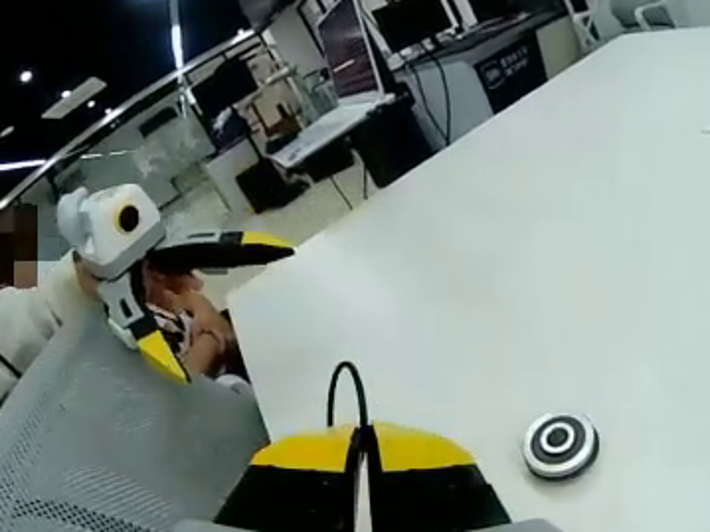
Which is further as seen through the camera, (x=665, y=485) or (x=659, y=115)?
(x=659, y=115)

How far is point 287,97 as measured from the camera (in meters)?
4.280

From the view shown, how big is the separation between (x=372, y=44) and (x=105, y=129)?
192.94 inches

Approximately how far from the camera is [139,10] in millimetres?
3183

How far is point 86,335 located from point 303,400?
200 millimetres

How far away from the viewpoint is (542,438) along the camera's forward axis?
201mm

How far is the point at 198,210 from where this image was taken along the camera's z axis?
4.679 meters

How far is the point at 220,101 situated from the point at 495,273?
3814 mm

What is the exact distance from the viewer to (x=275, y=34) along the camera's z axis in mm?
4645

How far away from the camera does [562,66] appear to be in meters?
2.085

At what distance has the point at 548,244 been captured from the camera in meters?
0.367

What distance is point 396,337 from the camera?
14.71 inches

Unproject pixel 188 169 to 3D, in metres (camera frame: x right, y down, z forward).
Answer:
(-1.989, -1.132, 4.641)

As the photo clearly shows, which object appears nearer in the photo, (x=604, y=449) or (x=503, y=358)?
(x=604, y=449)

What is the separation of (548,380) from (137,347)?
29.0 centimetres

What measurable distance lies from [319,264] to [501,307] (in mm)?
304

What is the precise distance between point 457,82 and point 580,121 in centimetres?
168.4

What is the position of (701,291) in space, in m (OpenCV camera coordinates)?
(0.247, 0.025, 0.225)

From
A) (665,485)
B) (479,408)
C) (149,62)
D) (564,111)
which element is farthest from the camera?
(149,62)

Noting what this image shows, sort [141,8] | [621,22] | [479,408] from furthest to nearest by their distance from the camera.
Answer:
[141,8], [621,22], [479,408]

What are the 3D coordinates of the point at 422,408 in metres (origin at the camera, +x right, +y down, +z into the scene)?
(0.049, 0.104, 0.291)

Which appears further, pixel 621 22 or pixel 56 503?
pixel 621 22

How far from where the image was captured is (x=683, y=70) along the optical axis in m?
0.499
